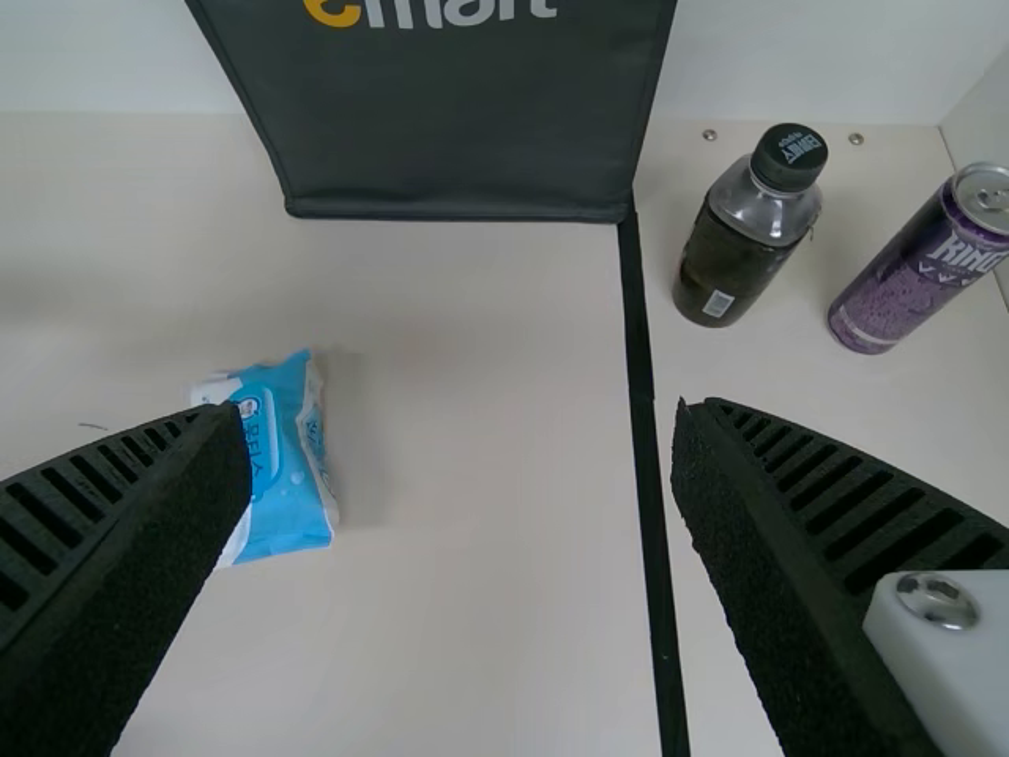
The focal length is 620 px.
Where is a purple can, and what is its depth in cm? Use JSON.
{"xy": [954, 240], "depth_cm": 37.1}
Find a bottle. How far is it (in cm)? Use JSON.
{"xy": [762, 205], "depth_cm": 38.3}
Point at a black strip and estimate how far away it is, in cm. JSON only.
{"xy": [670, 702], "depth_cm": 38.6}
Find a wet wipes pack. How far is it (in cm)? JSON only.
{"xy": [278, 398], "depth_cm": 41.8}
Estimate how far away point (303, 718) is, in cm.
37.8
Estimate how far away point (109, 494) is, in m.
0.086
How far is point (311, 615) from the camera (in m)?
0.403
